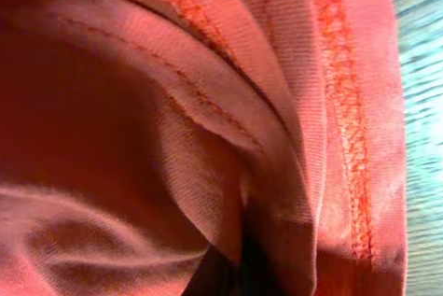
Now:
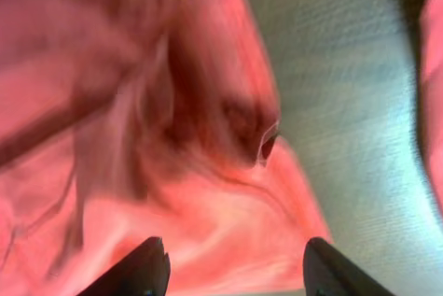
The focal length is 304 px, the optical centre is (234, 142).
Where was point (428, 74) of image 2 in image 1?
out of view
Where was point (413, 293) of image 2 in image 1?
out of view
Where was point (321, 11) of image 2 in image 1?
out of view
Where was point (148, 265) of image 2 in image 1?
on the gripper
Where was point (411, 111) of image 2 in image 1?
out of view
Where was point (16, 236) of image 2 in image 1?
out of view
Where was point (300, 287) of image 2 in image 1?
out of view
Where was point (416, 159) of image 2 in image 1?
out of view
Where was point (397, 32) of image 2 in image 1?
out of view
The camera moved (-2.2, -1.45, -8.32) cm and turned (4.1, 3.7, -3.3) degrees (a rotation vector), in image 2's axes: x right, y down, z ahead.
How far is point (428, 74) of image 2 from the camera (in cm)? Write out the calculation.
In image 1: out of view, so can't triangulate
Estimated depth ≈ 12.0 cm
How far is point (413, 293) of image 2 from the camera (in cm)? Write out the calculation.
In image 1: out of view, so can't triangulate
Estimated depth ≈ 18.2 cm
